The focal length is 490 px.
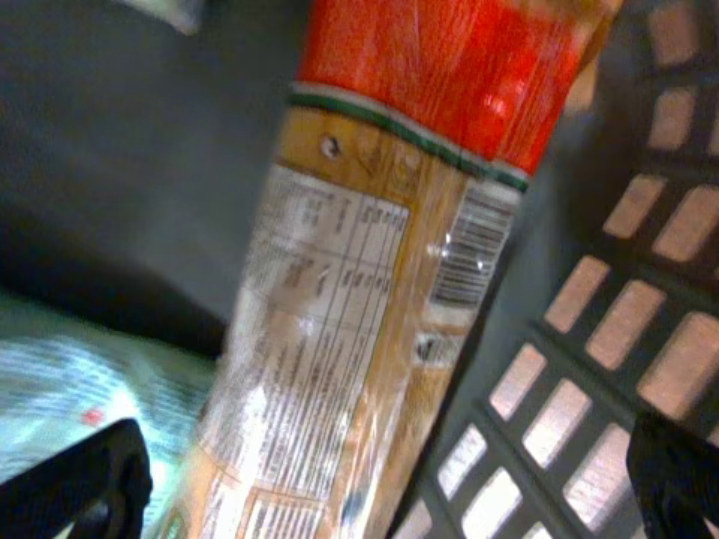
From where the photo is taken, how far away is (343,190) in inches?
4.52

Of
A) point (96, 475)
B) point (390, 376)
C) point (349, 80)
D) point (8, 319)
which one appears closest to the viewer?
point (96, 475)

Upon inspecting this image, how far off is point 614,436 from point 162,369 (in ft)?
0.470

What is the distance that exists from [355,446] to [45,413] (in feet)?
0.319

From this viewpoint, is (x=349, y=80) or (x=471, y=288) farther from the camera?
(x=471, y=288)

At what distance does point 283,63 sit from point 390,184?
6.1cm

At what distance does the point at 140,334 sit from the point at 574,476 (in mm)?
146

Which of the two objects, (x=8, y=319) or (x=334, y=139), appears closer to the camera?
(x=334, y=139)

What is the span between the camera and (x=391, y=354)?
13.2 centimetres

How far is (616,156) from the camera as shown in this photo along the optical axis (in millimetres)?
163

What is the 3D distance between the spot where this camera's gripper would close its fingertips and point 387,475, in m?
0.061

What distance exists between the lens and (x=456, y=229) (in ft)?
0.433

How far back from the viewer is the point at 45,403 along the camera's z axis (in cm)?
15.4

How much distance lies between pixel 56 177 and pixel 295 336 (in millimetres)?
95

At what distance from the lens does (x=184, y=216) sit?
16.1cm

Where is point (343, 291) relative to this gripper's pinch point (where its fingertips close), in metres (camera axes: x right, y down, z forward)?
(-0.009, -0.029, 0.025)

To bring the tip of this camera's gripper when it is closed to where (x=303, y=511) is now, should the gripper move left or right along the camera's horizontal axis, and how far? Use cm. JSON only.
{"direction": "left", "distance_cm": 2.1}

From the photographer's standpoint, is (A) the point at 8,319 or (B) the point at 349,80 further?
(A) the point at 8,319

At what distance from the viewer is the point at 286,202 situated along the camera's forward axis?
11.9 centimetres

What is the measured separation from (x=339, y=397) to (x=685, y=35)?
0.150 meters

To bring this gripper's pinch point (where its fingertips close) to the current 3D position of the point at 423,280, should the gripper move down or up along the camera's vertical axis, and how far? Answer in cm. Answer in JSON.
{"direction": "up", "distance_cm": 3.1}

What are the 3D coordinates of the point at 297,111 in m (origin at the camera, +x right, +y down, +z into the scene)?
(-0.015, -0.038, 0.117)

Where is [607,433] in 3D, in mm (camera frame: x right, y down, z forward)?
(70, 46, 131)

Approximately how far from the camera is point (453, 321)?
5.67 inches

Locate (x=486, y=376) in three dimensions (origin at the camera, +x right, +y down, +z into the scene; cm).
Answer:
(4.7, 3.9, 17.6)

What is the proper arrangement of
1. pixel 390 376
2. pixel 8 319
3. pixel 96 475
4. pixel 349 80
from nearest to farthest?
1. pixel 96 475
2. pixel 349 80
3. pixel 390 376
4. pixel 8 319

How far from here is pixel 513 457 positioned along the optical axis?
0.154m
